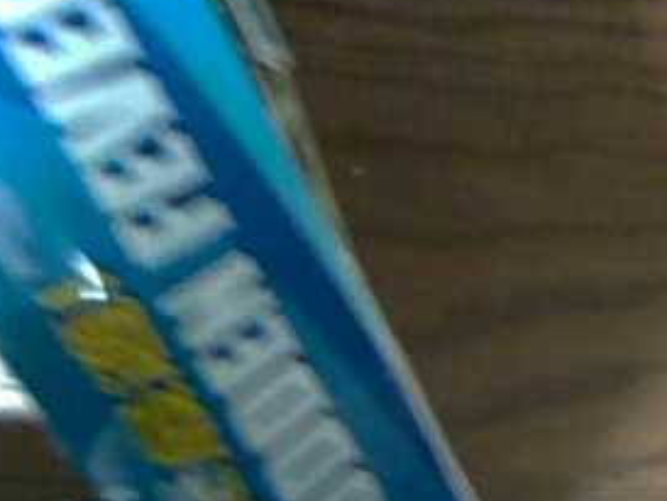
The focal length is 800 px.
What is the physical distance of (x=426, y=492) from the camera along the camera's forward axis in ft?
0.187

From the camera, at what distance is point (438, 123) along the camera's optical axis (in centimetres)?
15.4

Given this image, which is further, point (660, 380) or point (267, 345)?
point (660, 380)

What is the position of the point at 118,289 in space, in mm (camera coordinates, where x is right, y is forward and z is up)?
(-12, 48, -2)

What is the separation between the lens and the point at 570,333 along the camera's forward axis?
0.551 ft

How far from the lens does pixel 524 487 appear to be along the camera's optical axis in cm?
17.8

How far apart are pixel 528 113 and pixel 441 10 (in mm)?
26

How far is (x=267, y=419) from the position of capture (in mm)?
51

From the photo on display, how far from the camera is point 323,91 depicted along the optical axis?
0.150m

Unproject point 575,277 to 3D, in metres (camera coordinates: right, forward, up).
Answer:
(0.052, 0.164, -0.006)

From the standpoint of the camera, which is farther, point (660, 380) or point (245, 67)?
point (660, 380)

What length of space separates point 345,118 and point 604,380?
3.23 inches

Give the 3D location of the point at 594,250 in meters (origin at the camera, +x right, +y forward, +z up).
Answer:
(0.056, 0.163, 0.000)

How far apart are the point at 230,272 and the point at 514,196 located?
4.65 inches

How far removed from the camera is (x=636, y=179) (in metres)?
0.160

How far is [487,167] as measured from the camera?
0.157 meters

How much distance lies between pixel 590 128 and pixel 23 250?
0.430 feet

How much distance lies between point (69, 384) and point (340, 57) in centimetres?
10.9

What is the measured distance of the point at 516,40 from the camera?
15.0 cm

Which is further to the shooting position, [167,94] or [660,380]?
[660,380]

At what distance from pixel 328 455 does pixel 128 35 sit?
0.028m
